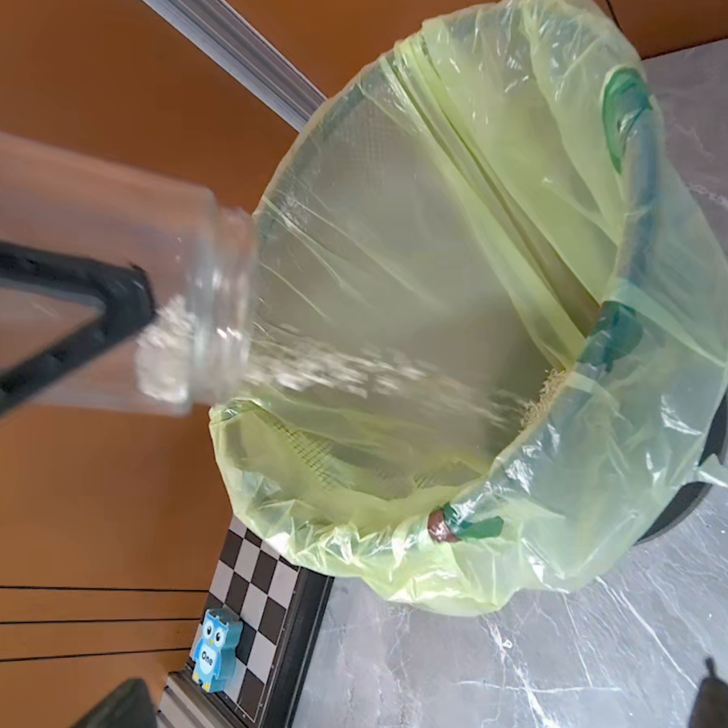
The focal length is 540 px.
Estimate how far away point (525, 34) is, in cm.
22.2
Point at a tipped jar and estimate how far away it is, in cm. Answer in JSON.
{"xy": [89, 208], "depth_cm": 18.1}
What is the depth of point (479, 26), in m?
0.239
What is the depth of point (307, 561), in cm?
21.3
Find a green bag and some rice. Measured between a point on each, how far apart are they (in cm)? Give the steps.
Green bag: pixel (584, 515), depth ≈ 18.0 cm
Rice: pixel (175, 353), depth ≈ 19.6 cm
Offset across the image ≈ 15.3 cm
Depth offset = 19.6 - 18.0 = 1.6 cm
Total distance = sqrt(offset across the image^2 + depth offset^2) = sqrt(15.3^2 + 1.6^2) = 15.4 cm
